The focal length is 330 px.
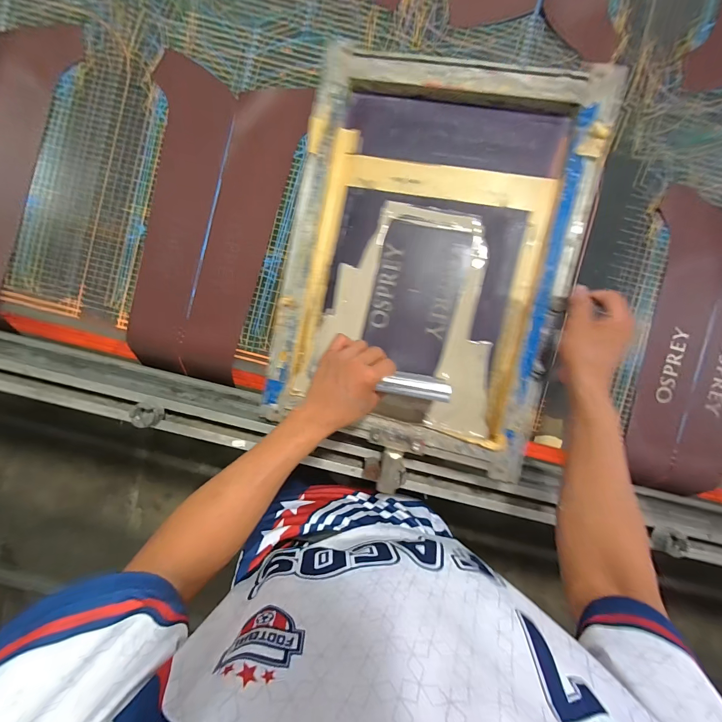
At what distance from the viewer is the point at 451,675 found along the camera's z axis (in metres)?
0.207

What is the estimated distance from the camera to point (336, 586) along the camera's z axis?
28.4 centimetres

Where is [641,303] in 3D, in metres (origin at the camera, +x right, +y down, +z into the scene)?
(0.454, -0.092, 0.533)

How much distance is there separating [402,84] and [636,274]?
46.4 cm

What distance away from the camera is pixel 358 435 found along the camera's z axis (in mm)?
492

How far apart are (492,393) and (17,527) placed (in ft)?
5.797

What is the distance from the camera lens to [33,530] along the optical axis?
124.2 centimetres

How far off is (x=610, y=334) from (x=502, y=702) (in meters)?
0.345

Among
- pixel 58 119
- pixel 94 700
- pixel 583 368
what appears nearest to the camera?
pixel 94 700

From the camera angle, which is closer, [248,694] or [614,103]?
[248,694]

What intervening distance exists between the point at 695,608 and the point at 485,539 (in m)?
0.947

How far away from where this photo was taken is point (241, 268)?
52.7 cm

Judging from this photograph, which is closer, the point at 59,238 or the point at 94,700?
the point at 94,700

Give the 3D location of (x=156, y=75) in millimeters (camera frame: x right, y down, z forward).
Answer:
(-313, -437, 504)

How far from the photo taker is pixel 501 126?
45.9 cm

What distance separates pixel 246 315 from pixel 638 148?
0.686 m

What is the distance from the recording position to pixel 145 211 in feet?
1.696

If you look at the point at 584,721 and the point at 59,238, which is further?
the point at 59,238

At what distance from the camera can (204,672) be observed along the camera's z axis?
0.209 metres

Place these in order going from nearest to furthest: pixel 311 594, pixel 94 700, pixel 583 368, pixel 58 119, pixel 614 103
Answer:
pixel 94 700 → pixel 311 594 → pixel 583 368 → pixel 614 103 → pixel 58 119

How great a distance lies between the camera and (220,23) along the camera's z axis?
1.658ft

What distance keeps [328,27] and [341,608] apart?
29.69 inches

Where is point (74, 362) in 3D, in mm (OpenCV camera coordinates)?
(-455, 3, 524)
